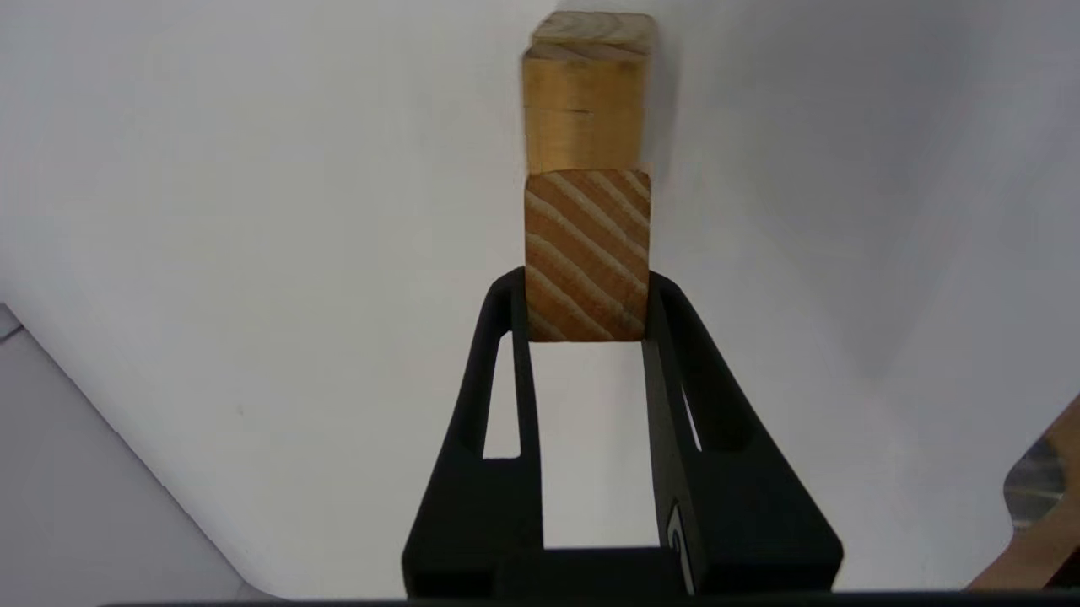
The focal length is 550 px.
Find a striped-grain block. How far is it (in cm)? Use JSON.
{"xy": [586, 205], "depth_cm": 10.6}
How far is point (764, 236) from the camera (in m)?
0.188
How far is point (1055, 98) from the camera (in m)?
0.143
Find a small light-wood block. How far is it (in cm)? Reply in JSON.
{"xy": [586, 56], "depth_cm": 12.7}
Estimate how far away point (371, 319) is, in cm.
27.2
